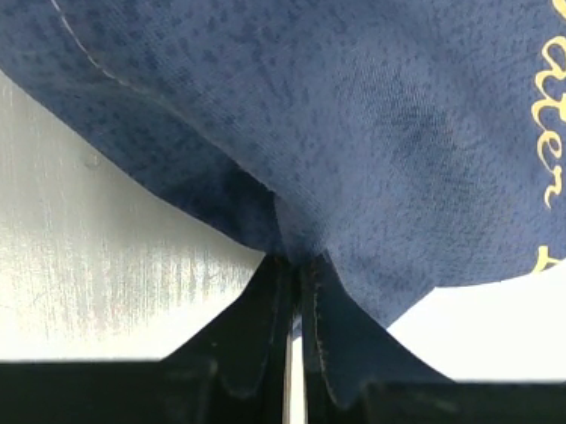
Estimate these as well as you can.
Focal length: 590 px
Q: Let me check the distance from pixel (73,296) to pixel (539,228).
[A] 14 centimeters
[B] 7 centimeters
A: A
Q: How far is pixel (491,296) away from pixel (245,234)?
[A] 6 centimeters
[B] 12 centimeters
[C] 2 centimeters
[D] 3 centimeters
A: B
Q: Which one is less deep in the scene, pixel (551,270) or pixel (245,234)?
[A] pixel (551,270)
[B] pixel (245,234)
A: B
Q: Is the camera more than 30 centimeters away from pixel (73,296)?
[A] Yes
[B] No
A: B
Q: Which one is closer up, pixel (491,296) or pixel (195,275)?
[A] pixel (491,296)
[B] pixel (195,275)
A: B
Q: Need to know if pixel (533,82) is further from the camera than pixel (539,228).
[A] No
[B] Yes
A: A
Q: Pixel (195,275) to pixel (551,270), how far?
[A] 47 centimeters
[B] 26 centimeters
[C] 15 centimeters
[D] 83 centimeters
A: C
